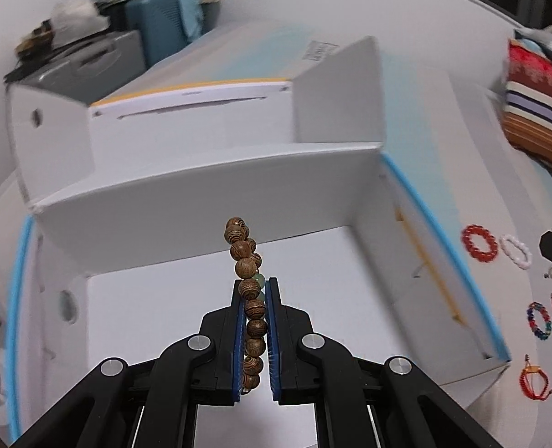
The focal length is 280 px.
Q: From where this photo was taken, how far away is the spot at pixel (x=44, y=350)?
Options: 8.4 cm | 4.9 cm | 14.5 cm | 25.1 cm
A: 14.5 cm
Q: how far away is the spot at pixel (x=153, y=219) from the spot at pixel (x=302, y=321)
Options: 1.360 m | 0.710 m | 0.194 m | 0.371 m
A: 0.194 m
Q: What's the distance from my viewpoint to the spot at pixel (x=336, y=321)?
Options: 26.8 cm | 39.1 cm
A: 26.8 cm
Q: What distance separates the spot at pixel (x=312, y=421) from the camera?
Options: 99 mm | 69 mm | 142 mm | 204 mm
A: 204 mm
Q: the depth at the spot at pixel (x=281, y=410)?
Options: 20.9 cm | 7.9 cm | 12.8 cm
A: 20.9 cm
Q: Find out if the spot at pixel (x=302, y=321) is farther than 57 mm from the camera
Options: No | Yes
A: Yes
